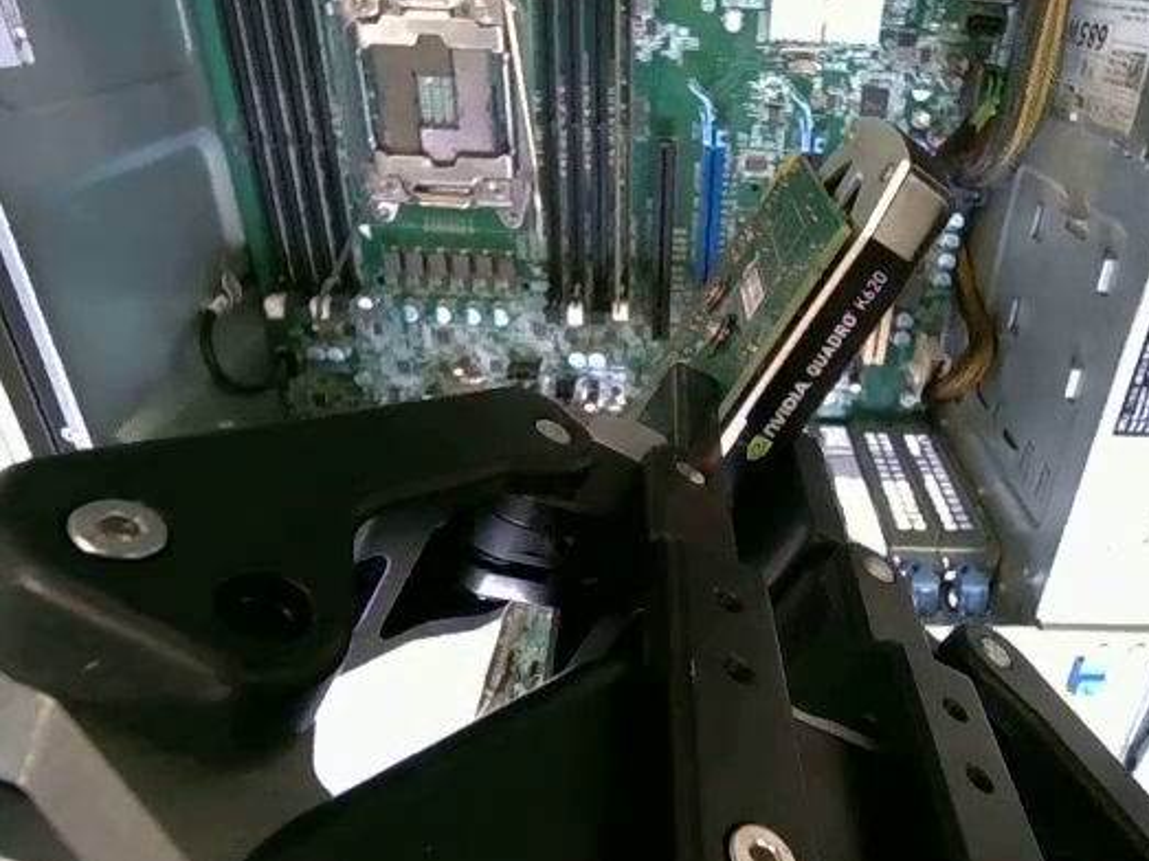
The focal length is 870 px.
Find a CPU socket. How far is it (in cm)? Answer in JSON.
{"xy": [436, 49], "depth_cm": 34.7}
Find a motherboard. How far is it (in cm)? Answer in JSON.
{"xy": [506, 152], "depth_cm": 36.7}
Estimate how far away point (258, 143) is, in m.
0.36
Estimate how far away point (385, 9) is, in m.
0.34
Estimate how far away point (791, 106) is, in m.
0.36
